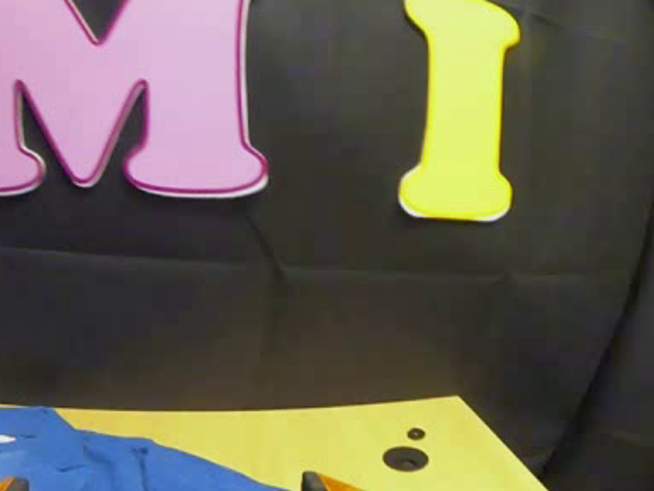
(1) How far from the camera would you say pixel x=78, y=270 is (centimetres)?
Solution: 57.9 cm
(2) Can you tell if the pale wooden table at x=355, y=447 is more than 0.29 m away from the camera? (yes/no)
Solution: yes
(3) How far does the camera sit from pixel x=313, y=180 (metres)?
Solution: 0.641 m
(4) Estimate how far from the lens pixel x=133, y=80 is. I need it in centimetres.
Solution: 53.9 cm
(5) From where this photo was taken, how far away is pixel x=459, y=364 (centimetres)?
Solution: 78.6 cm
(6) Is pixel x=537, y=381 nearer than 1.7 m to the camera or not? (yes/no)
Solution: yes
